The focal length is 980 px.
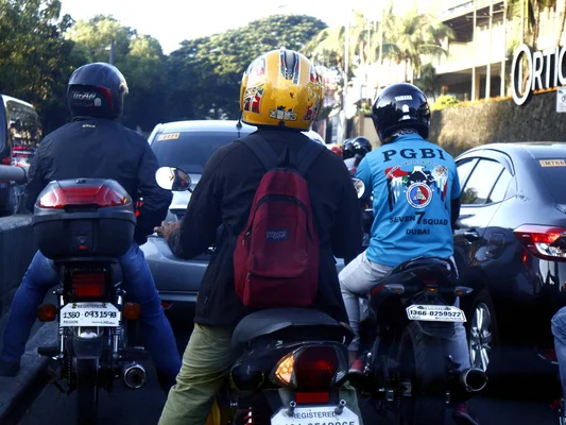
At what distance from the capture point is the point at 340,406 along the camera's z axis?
9.56 feet

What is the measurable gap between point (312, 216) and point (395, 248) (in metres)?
1.49

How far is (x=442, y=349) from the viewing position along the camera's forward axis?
4237 millimetres

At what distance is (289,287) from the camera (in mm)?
3102

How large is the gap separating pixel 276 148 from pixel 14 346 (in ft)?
7.63

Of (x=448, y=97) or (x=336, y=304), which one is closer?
(x=336, y=304)

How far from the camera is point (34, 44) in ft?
131

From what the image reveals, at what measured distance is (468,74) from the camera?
5861cm

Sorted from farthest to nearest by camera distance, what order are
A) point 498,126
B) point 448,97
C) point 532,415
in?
point 448,97 → point 498,126 → point 532,415

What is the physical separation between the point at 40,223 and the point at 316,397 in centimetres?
177

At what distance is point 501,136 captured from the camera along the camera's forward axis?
36.7 metres

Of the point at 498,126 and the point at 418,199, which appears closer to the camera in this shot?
the point at 418,199

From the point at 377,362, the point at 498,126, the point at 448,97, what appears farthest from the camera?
the point at 448,97

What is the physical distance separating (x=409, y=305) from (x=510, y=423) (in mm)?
1425

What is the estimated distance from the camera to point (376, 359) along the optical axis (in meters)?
4.60

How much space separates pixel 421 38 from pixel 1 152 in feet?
153

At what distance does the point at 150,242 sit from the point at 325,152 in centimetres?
367

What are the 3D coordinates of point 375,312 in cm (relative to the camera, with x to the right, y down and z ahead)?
(43, 47, 461)

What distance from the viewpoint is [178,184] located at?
4049 mm

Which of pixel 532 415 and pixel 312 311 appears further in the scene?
pixel 532 415

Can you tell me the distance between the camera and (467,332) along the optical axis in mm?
6350

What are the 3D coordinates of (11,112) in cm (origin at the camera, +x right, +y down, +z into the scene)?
(-495, -183, 1780)

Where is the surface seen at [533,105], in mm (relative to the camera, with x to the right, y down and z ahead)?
(8594, -3660, 33785)
